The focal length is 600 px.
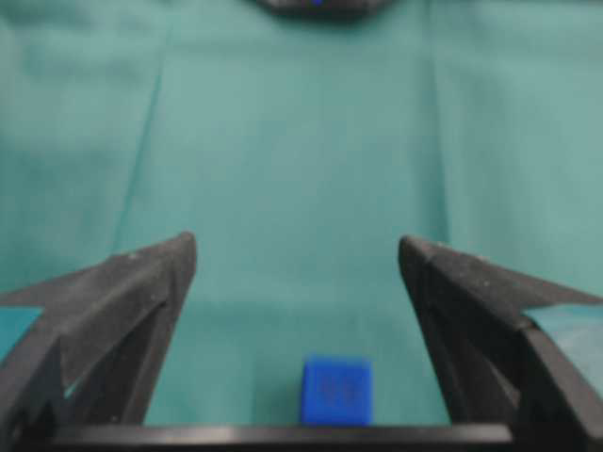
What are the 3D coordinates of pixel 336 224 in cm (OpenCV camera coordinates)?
(3.4, 0.2, 44.7)

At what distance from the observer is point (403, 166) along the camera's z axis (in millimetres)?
478

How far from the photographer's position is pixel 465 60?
544 millimetres

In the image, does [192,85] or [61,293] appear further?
[192,85]

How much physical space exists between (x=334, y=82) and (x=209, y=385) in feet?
0.933

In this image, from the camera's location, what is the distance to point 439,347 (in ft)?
0.451

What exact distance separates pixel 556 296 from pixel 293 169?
0.371 m

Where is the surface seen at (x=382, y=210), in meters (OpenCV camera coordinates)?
(0.069, -0.009, 0.454)

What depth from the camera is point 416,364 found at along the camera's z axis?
1.277 ft

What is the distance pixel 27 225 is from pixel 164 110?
0.145 m

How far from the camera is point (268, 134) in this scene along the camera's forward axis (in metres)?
0.493

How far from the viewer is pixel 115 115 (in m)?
0.500

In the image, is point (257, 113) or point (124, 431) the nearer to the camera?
point (124, 431)

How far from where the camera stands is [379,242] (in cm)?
43.9

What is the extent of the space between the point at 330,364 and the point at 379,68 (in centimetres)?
29.7

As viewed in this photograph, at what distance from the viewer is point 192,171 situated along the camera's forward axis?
471 mm

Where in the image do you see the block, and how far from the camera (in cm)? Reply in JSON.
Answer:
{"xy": [336, 390], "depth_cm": 33.6}
